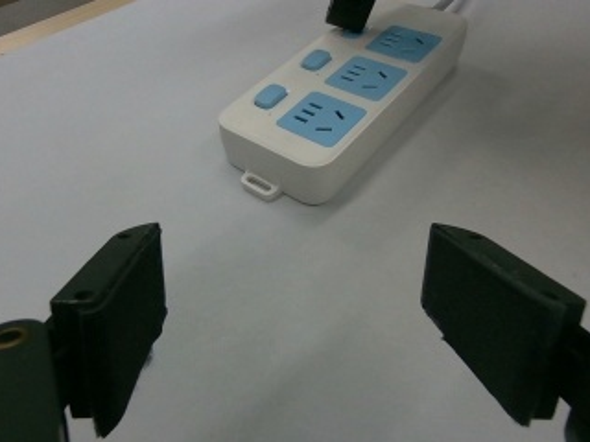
| lens-to-power strip at pixel (x=351, y=111) distance | 20.2 cm. |
| lens-to-point at (x=550, y=96) distance | 25.0 cm. |
| lens-to-point at (x=48, y=221) distance | 20.3 cm. |
| lens-to-point at (x=56, y=65) distance | 30.9 cm. |
| lens-to-point at (x=539, y=383) distance | 7.1 cm. |
| lens-to-point at (x=589, y=146) distance | 22.2 cm. |
| measured depth of the point at (x=489, y=374) | 8.1 cm. |
